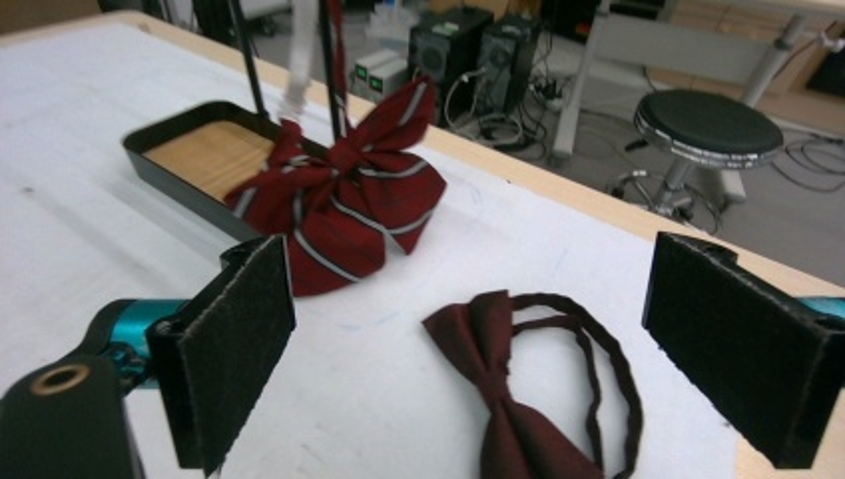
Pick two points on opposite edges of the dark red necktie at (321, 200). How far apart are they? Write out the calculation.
Actual size ~ 12.2 cm
Opposite edges: (249, 223), (432, 167)
Size in the image = sqrt((432 - 249)**2 + (223 - 167)**2) = 191 px
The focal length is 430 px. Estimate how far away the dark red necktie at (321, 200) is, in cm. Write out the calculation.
Depth = focal length * actual size / size in the image = 430 * 12.2 / 191 = 27.5 cm
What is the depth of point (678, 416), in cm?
23.7
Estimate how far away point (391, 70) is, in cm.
168.1
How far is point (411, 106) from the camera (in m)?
0.240
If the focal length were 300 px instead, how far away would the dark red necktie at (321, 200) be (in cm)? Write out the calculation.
Depth = focal length * actual size / size in the image = 300 * 12.2 / 191 = 19.2 cm
